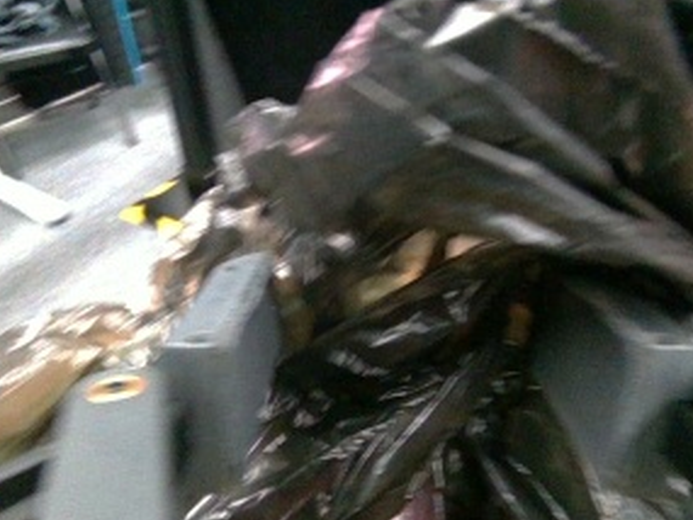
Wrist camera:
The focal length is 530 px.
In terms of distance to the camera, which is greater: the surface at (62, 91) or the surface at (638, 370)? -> The surface at (62, 91)
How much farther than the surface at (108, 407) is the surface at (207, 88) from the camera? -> 52.9 in
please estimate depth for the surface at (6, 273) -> 56.5 in
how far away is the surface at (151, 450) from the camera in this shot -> 2.4 in
